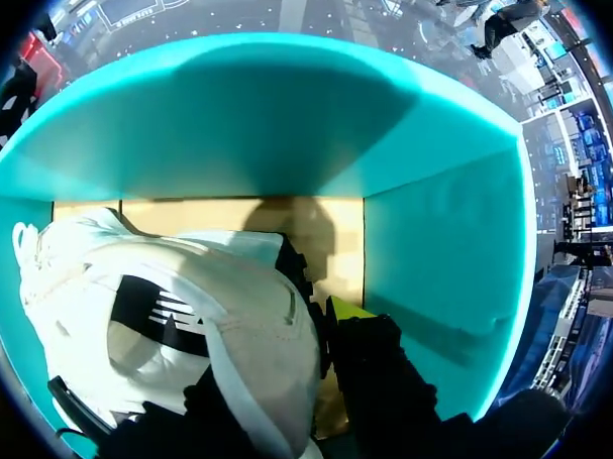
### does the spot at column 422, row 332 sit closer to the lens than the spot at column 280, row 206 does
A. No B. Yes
B

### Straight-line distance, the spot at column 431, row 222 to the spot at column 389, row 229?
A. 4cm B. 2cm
A

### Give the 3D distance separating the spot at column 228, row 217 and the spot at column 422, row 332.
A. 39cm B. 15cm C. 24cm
B

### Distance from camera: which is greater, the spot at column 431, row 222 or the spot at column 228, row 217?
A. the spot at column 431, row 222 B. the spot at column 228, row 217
B

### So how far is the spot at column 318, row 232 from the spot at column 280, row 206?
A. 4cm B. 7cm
A

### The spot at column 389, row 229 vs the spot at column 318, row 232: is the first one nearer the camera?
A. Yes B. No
A

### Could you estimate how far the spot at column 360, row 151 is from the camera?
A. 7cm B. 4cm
A

